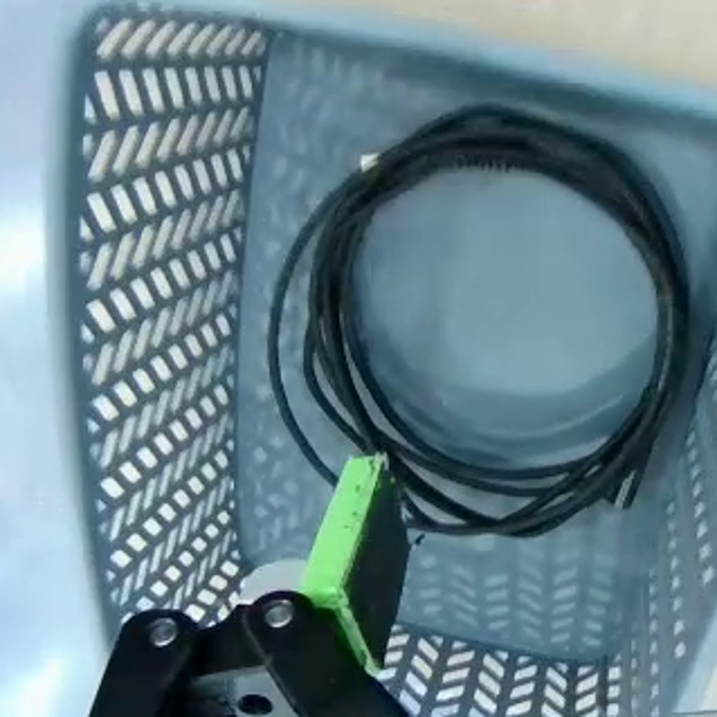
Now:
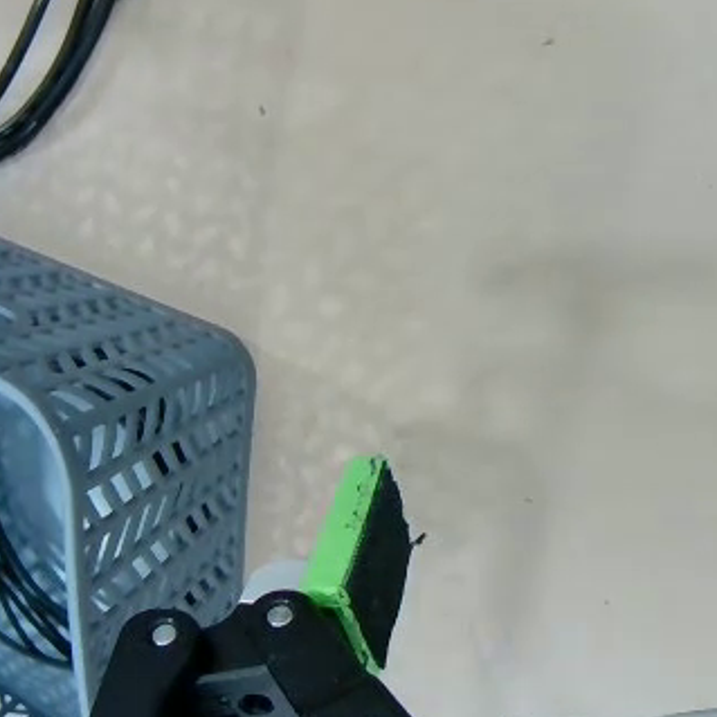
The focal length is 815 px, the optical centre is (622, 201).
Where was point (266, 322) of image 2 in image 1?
out of view
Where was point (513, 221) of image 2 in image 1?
out of view
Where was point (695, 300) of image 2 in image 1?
out of view
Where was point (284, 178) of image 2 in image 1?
out of view
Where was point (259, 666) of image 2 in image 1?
on the gripper
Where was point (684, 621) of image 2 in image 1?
out of view
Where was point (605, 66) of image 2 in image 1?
out of view
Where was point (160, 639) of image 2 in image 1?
on the gripper
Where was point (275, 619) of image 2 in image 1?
on the gripper
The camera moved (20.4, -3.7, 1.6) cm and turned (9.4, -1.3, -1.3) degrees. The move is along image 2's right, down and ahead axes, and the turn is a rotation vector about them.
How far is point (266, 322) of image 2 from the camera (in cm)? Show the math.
In image 1: out of view, so can't triangulate
Depth ≈ 29.2 cm
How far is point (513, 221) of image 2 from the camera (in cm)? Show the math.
In image 1: out of view, so can't triangulate
Depth ≈ 28.4 cm
